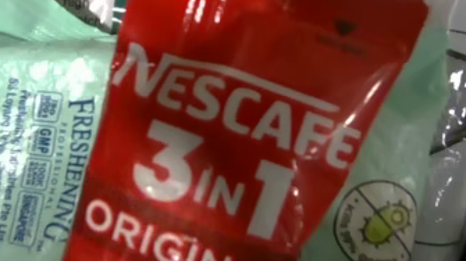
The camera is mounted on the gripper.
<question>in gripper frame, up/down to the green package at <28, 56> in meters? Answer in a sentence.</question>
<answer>Looking through the wrist camera, the vertical separation between the gripper's forward line and the green package at <28, 56> is 0.045 meters up.</answer>
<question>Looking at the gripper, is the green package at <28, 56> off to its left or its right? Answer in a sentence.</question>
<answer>To line up with the green package at <28, 56>, the gripper must shift left.</answer>
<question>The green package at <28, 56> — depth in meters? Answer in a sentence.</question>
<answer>Along the camera's viewing axis, the green package at <28, 56> is 0.069 meters out.</answer>
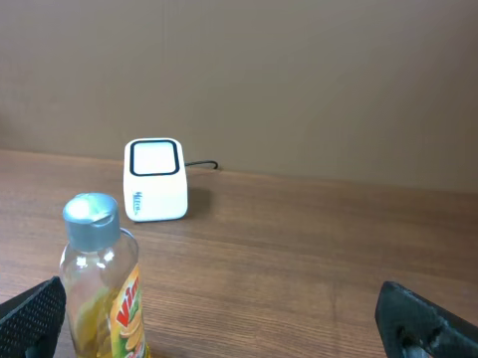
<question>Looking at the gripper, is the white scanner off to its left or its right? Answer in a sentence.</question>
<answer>To line up with the white scanner, the gripper must shift left.</answer>
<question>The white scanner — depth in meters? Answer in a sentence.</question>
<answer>Along the camera's viewing axis, the white scanner is 0.454 meters out.</answer>
